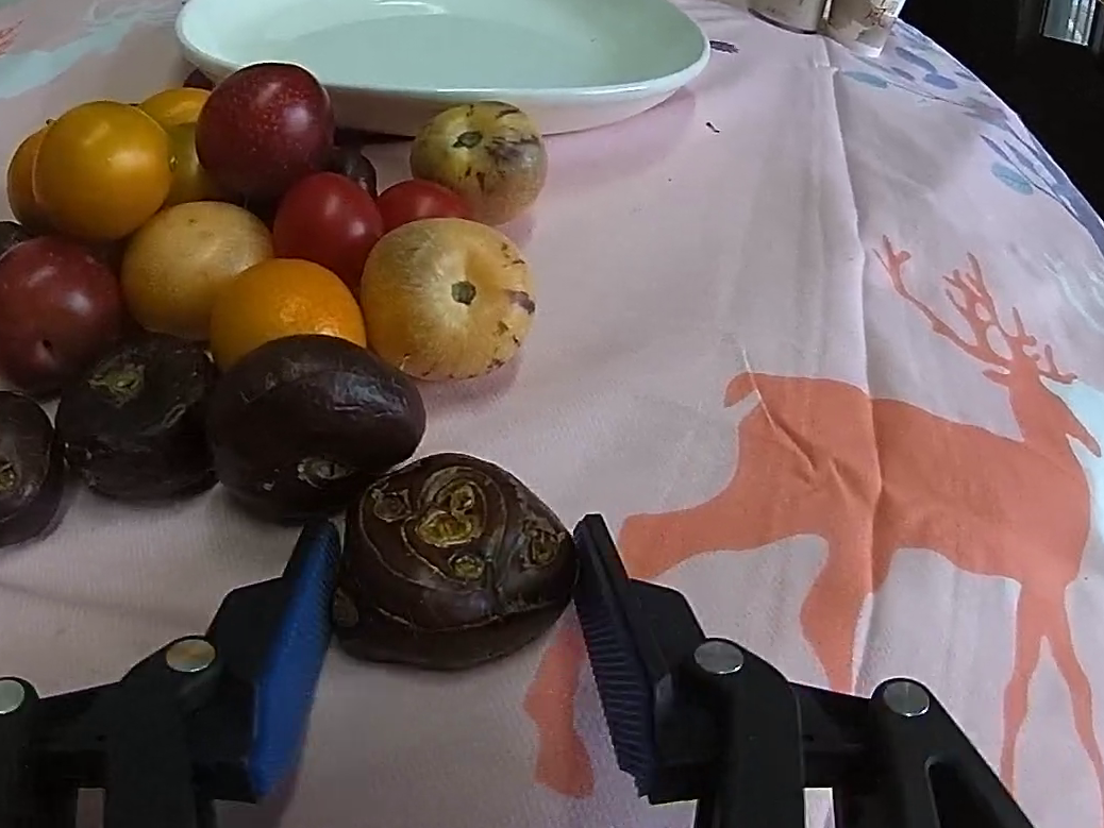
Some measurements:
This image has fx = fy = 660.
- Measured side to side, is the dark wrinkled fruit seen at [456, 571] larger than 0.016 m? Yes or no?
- yes
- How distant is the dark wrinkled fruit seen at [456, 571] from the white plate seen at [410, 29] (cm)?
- around 30.2 cm
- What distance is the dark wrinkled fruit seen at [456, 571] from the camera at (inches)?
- around 4.1 in
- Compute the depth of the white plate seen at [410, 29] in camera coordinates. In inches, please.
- around 12.4 in
